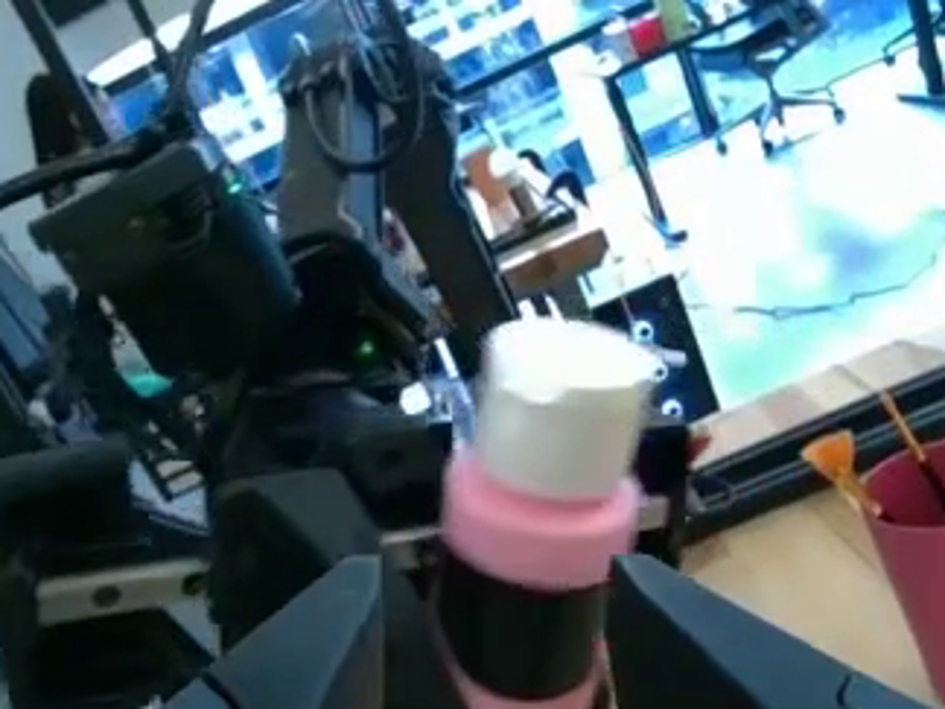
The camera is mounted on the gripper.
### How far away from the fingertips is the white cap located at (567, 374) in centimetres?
~5 cm

